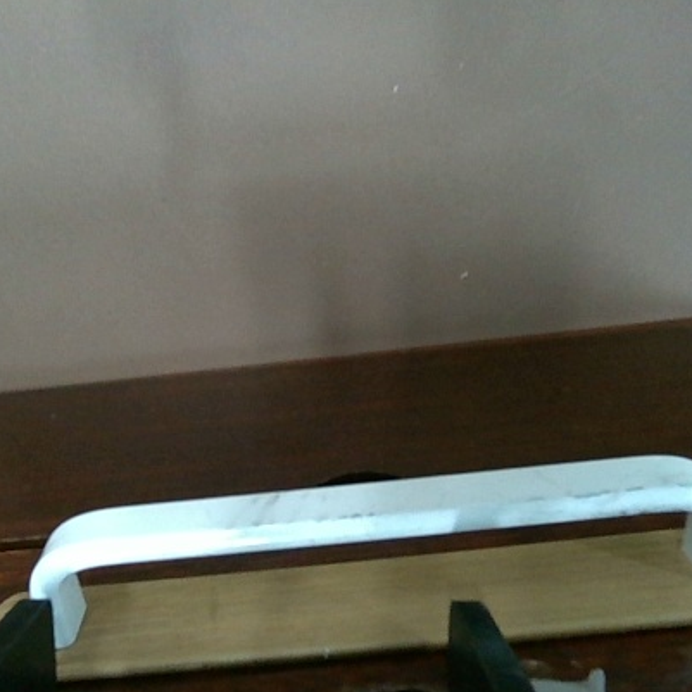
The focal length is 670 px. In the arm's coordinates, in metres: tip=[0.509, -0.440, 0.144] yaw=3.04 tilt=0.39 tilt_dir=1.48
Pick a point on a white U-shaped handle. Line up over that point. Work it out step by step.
White U-shaped handle: at (390, 513)
Going straight down, the gripper lands at: (249, 638)
Offset right in the image: about 0.033 m
Offset up in the image: about 0.037 m
Image right, in the arm's axes = (cos(yaw), sin(yaw)) = (cos(3.04), sin(3.04)) = (-0.995, 0.101)
Image up, in the arm's axes = (-sin(yaw), cos(yaw)) = (-0.101, -0.995)
Move = offset right * image right + offset up * image up = 0.033 * (-0.995, 0.101) + 0.037 * (-0.101, -0.995) = (-0.037, -0.033) m
New position = tip + move = (0.509, -0.440) + (-0.037, -0.033) = (0.472, -0.473) m
Length of the move = sqrt((-0.037)^2 + (-0.033)^2) = 0.050 m
Lined up already (within 0.02 m)? 0.050 >= 0.02, so no
